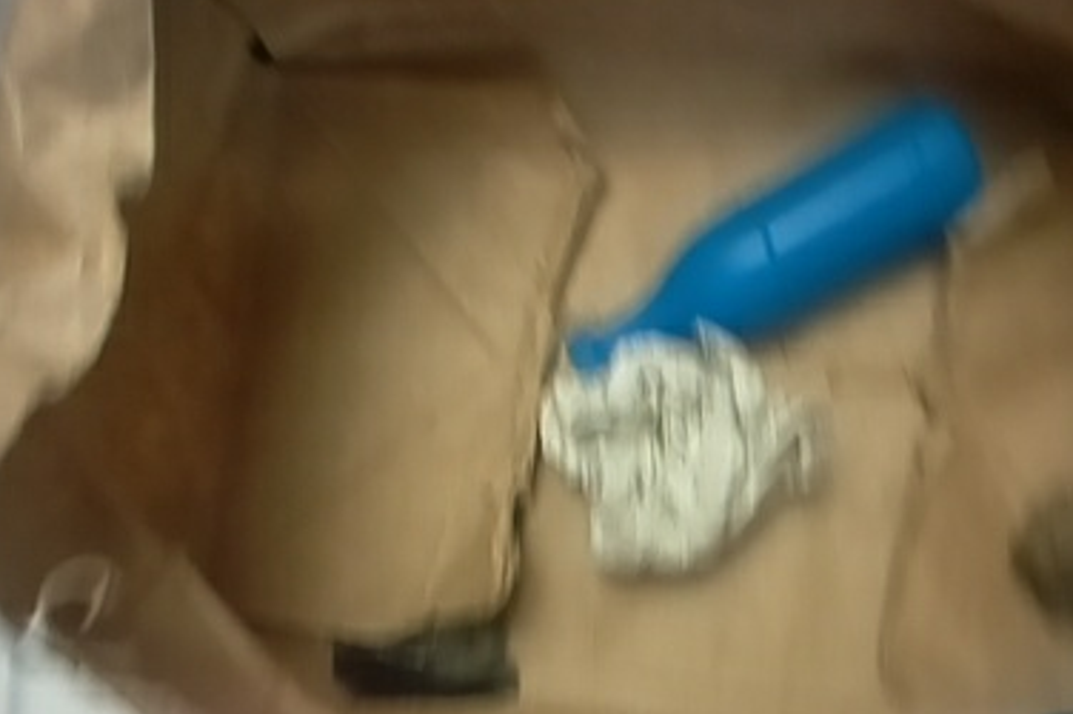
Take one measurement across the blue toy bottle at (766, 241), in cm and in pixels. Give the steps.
True size ≈ 3.2 cm
Edge pixels: (742, 203), (810, 311)
Size in pixels = √((810 − 742)² + (311 − 203)²) = 128 px
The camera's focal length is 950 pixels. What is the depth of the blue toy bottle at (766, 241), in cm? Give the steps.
Depth = focal length × true size / size in pixels = 950 × 3.2 / 128 = 23.8 cm
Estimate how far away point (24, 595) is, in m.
0.132
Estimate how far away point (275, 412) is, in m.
0.265
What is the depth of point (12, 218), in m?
0.159
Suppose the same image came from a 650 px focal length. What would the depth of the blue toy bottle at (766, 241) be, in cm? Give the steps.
Depth = focal length × true size / size in pixels = 650 × 3.2 / 128 = 16.2 cm
